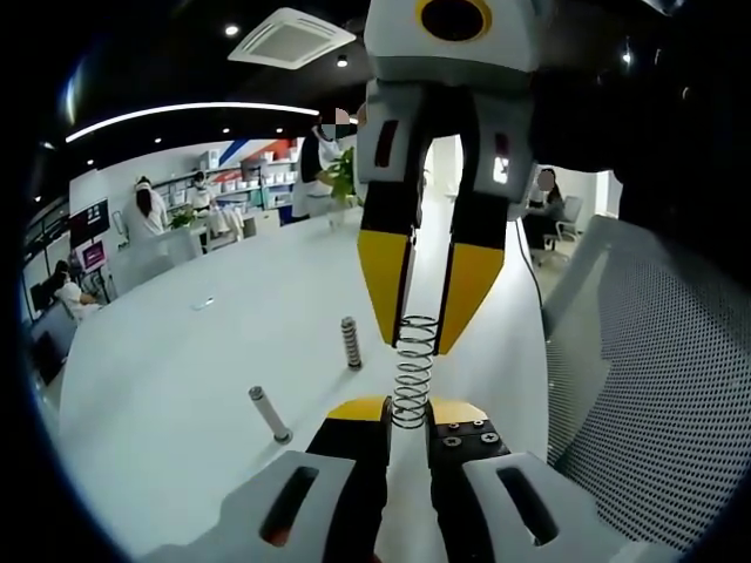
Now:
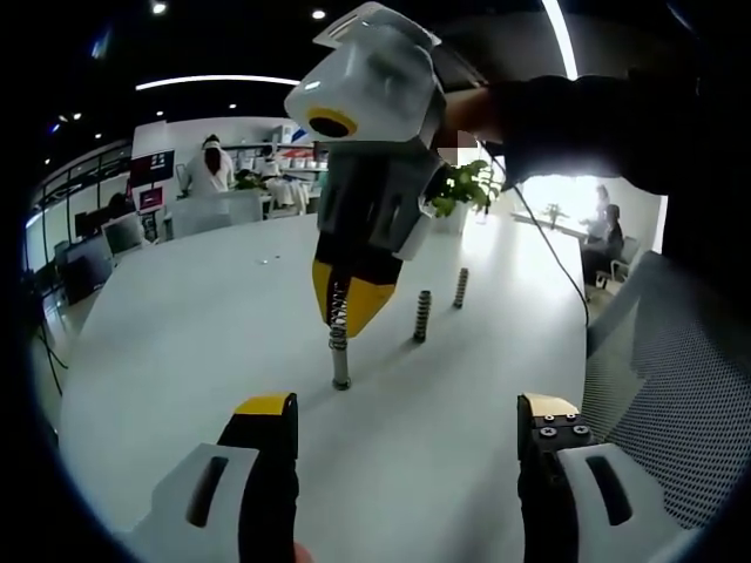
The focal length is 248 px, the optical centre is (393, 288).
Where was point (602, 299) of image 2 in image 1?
[554, 261]
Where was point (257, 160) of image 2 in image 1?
[188, 191]
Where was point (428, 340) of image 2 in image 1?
[368, 364]
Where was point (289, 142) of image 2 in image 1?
[216, 167]
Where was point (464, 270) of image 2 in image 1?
hidden
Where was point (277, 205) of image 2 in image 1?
[213, 235]
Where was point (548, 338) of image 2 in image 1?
[500, 329]
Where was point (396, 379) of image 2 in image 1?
hidden
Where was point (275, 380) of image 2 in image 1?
[223, 441]
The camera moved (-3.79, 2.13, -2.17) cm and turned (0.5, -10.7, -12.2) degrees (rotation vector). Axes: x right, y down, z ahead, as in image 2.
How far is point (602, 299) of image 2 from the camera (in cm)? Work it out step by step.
Match in image 1: (554, 261)
Lens distortion: too large to triangulate
Estimated depth ≈ 205.4 cm
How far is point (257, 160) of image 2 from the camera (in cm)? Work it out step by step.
Match in image 1: (188, 191)
Lens distortion: too large to triangulate
Estimated depth ≈ 304.5 cm
